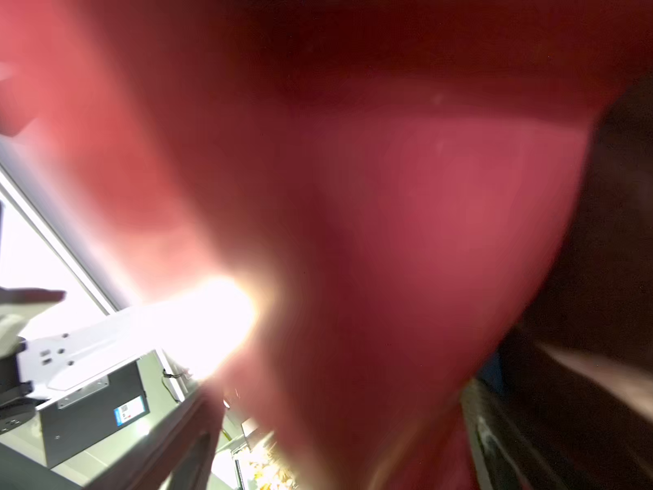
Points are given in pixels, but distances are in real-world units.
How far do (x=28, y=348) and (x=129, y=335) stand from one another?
3.90 inches

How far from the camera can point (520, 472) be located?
60 millimetres

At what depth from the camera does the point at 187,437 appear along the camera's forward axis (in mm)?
83

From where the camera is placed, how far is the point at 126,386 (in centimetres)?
87.1

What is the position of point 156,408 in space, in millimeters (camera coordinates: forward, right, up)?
(917, -531, -481)

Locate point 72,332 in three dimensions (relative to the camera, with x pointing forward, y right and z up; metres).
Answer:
(0.369, -0.317, -0.102)

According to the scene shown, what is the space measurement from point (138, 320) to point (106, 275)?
36.2 cm

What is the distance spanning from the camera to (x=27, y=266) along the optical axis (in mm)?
594

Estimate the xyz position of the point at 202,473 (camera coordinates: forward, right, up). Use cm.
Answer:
(8.9, -3.8, -6.5)

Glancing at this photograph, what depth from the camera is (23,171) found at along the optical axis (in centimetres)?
54.5

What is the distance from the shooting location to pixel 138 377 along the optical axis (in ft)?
2.895

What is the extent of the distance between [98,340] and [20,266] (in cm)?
39.6

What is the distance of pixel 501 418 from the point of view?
2.66 inches

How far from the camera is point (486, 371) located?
0.097 meters

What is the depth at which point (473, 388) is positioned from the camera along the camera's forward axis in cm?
8.1
